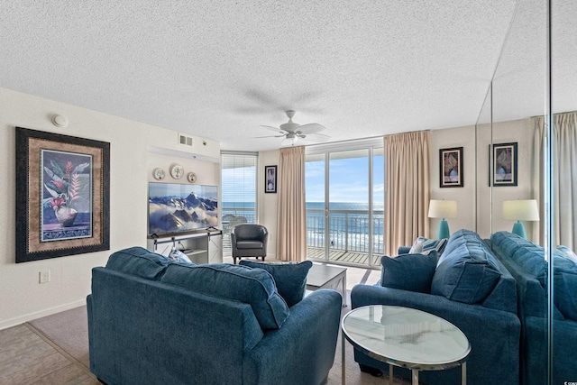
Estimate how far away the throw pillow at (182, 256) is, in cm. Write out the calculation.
Opposite edges: (169, 252), (192, 262)
Real size ≈ 18.7 cm
Apparent size = √((192 − 169)² + (262 − 252)²) = 25 px
Focal length ≈ 270 px
Depth = focal length × real size / apparent size = 270 × 18.7 / 25 = 202.0 cm
